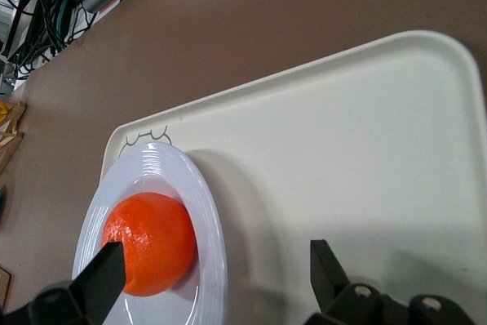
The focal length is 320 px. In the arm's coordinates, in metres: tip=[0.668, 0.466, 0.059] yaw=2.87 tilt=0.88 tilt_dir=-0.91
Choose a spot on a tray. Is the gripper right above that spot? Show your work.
Tray: at (357, 149)
Spot straight below the gripper: (283, 245)
Error right in the image ≈ 0.057 m
Error up in the image ≈ 0.052 m
Image right, in the arm's axes = (cos(yaw), sin(yaw)) = (cos(2.87), sin(2.87)) = (-0.963, 0.268)
Image up, in the arm's axes = (-sin(yaw), cos(yaw)) = (-0.268, -0.963)
Move = error right × image right + error up × image up = 0.057 × (-0.963, 0.268) + 0.052 × (-0.268, -0.963) = (-0.069, -0.035) m
Target = tip + move = (0.668, 0.466) + (-0.069, -0.035) = (0.599, 0.431) m
Distance to move = √((-0.069)² + (-0.035)²) = 0.077 m
Lined up (within 0.02 m)? 0.077 ≥ 0.02, so no
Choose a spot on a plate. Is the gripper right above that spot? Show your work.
Plate: at (157, 167)
Spot straight below the gripper: (283, 245)
Error right in the image ≈ -0.101 m
Error up in the image ≈ 0.064 m
Image right, in the arm's axes = (cos(yaw), sin(yaw)) = (cos(2.87), sin(2.87)) = (-0.963, 0.268)
Image up, in the arm's axes = (-sin(yaw), cos(yaw)) = (-0.268, -0.963)
Move = error right × image right + error up × image up = -0.101 × (-0.963, 0.268) + 0.064 × (-0.268, -0.963) = (0.080, -0.089) m
Target = tip + move = (0.668, 0.466) + (0.080, -0.089) = (0.748, 0.377) m
Distance to move = √(0.080² + (-0.089)²) = 0.120 m
Lined up (within 0.02 m)? 0.120 ≥ 0.02, so no
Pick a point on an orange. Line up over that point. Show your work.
Orange: at (151, 223)
Spot straight below the gripper: (283, 245)
Error right in the image ≈ -0.076 m
Error up in the image ≈ 0.016 m
Image right, in the arm's axes = (cos(yaw), sin(yaw)) = (cos(2.87), sin(2.87)) = (-0.963, 0.268)
Image up, in the arm's axes = (-sin(yaw), cos(yaw)) = (-0.268, -0.963)
Move = error right × image right + error up × image up = -0.076 × (-0.963, 0.268) + 0.016 × (-0.268, -0.963) = (0.069, -0.036) m
Target = tip + move = (0.668, 0.466) + (0.069, -0.036) = (0.737, 0.430) m
Distance to move = √(0.069² + (-0.036)²) = 0.078 m
Already lined up (within 0.02 m)? 0.078 ≥ 0.02, so no
